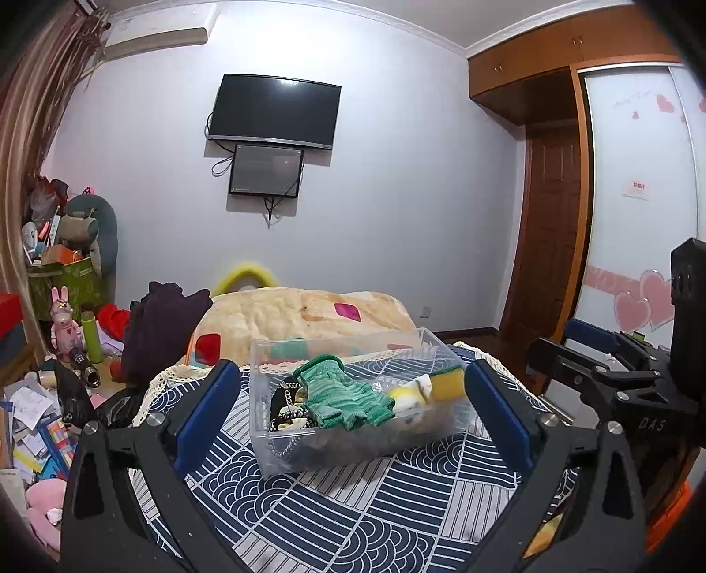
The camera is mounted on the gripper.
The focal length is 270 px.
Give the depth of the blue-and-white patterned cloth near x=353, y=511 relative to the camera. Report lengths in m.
about 0.19 metres
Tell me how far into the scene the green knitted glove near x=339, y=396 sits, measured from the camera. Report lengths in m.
about 0.22 metres
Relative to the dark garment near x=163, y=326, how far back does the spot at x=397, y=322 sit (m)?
about 0.34 metres
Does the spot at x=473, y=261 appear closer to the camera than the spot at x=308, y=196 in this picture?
no
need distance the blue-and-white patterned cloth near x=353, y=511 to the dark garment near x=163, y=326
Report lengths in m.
about 0.68 metres
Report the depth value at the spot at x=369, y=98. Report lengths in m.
about 1.48 metres
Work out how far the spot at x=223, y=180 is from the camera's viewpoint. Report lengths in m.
about 1.36 metres
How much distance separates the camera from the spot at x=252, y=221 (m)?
about 1.48 metres
